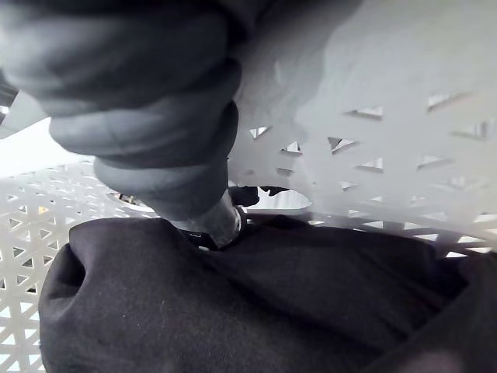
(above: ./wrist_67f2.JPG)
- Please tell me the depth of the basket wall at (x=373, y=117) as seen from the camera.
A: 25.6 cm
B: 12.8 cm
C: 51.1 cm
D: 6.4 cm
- D
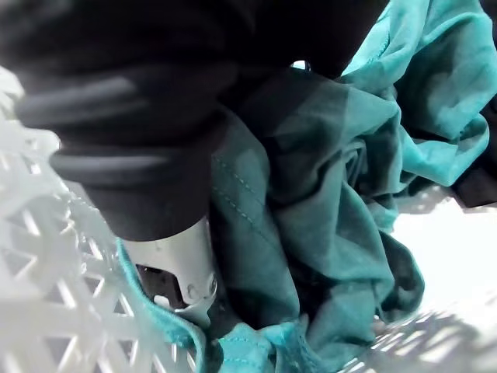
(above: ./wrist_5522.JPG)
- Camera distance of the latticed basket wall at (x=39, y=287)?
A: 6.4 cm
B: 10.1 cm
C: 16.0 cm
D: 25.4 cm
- A
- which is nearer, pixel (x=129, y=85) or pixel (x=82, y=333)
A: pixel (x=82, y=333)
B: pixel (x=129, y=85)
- B
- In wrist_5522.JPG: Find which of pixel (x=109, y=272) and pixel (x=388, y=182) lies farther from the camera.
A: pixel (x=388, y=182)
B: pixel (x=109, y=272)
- A
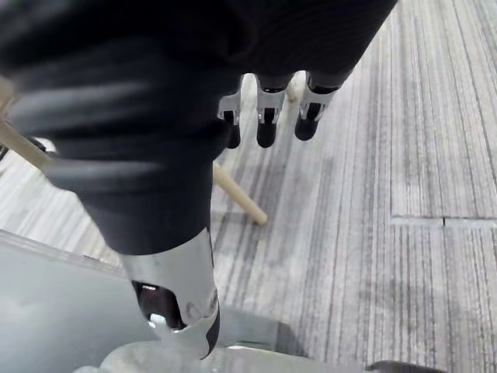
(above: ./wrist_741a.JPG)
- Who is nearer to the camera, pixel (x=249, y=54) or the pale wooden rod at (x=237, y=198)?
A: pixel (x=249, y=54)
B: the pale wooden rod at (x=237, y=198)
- A
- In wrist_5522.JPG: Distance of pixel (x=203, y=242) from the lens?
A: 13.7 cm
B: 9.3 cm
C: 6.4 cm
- C
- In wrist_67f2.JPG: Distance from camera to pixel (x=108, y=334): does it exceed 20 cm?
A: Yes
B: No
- B
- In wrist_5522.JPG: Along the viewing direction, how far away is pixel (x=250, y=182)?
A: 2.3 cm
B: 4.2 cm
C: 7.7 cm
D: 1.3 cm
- C
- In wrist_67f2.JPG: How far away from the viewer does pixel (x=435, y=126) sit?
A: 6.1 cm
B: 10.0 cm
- A
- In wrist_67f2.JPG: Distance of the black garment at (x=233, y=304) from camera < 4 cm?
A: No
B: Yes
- A
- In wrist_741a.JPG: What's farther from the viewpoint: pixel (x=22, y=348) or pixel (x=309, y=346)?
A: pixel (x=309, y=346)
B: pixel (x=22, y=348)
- A
